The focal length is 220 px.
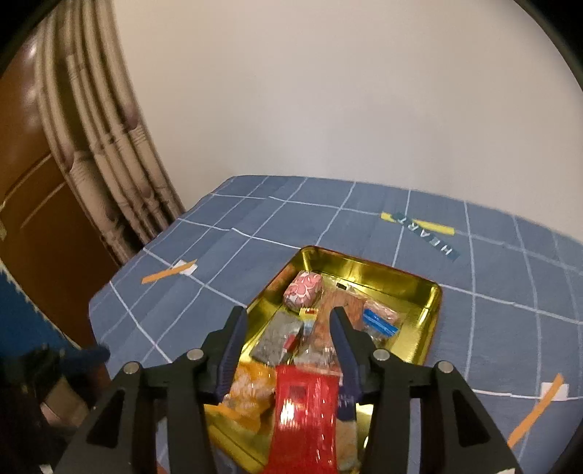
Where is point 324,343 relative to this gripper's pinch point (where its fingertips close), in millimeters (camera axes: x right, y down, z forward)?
(33, 48, 64)

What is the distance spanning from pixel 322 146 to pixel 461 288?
39.9 cm

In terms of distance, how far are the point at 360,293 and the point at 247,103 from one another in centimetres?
51.5

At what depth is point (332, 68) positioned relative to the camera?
1.043 ft

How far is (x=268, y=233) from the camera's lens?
398mm

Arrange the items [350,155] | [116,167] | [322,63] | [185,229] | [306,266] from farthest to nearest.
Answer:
1. [116,167]
2. [185,229]
3. [350,155]
4. [322,63]
5. [306,266]

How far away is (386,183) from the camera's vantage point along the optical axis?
0.43m

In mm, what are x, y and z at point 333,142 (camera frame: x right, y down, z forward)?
(100, -239, 440)

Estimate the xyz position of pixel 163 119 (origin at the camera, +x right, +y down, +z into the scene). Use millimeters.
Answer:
(-489, -524, 669)

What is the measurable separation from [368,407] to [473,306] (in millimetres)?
177

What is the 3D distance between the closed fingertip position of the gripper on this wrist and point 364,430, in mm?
144

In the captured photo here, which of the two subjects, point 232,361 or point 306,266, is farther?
point 306,266

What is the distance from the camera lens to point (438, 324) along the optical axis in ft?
0.66

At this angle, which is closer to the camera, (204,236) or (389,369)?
(389,369)

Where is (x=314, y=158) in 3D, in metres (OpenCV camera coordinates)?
(0.064, -0.222, 0.493)

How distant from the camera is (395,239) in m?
0.32

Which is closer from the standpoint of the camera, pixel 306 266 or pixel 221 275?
pixel 306 266

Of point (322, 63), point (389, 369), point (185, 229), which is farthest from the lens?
point (185, 229)

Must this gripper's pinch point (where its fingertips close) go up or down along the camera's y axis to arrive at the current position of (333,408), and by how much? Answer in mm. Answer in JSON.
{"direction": "down", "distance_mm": 91}

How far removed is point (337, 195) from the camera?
1.463 ft

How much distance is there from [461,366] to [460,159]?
0.36 meters

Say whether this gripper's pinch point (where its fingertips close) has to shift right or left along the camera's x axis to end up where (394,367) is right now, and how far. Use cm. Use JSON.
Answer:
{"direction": "right", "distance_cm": 3.7}

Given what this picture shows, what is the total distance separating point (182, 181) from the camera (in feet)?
2.92

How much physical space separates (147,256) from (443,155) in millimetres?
660

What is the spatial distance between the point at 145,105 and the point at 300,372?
3.541 ft

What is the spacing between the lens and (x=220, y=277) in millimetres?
339

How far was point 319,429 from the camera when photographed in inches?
5.34
